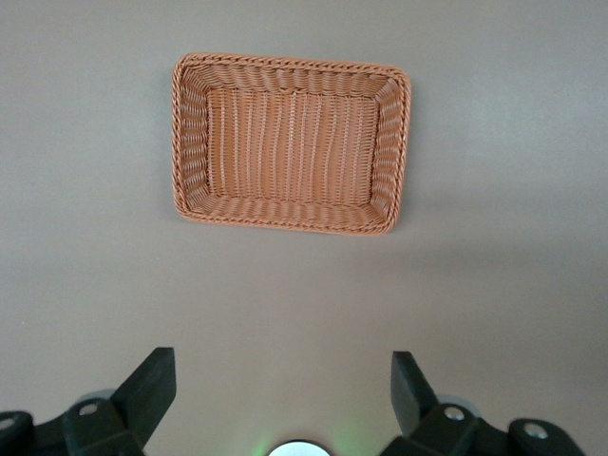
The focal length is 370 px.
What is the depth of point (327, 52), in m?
0.576
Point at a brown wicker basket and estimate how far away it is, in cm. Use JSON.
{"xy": [290, 62], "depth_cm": 52.0}
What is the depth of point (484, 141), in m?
0.593
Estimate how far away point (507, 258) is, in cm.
63.0
